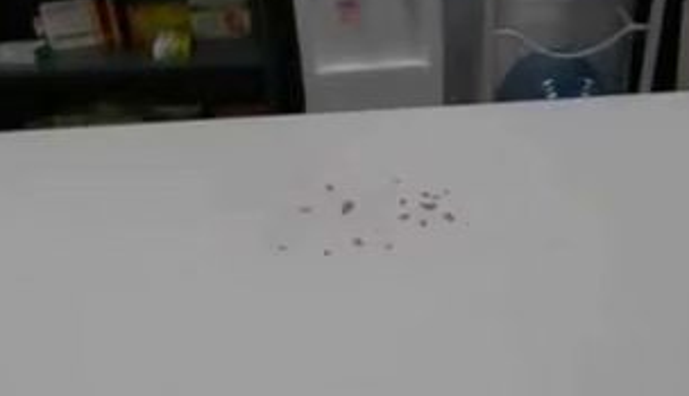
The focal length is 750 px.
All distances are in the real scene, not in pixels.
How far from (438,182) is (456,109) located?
11.5 centimetres

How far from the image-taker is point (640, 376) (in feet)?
1.19

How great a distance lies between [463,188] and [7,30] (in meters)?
1.79

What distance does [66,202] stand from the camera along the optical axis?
0.56 m

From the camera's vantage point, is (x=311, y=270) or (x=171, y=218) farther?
(x=171, y=218)

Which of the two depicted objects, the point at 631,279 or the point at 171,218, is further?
the point at 171,218

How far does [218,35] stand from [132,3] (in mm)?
243

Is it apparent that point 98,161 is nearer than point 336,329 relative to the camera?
No

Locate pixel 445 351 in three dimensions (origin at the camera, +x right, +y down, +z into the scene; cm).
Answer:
(5.3, 8.1, 39.0)

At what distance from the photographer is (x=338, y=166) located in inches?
22.32

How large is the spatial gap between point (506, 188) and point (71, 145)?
1.189 ft

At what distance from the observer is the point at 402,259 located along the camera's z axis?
1.517 ft

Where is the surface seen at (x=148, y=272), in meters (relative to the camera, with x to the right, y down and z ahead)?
(-0.125, 0.048, 0.475)

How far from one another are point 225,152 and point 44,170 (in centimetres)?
14.8

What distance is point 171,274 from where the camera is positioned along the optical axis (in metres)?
0.47

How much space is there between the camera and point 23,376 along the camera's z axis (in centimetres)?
40.1

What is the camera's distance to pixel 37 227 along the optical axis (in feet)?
1.75

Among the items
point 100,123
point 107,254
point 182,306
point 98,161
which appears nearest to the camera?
point 182,306

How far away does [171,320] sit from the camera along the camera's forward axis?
0.43 meters

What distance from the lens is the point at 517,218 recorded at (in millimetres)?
490

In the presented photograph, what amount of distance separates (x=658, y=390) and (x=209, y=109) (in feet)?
5.76

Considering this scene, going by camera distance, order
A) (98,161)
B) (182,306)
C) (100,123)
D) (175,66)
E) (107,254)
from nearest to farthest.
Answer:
1. (182,306)
2. (107,254)
3. (98,161)
4. (175,66)
5. (100,123)

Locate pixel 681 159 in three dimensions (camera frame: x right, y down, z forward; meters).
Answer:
(0.234, -0.026, 0.530)
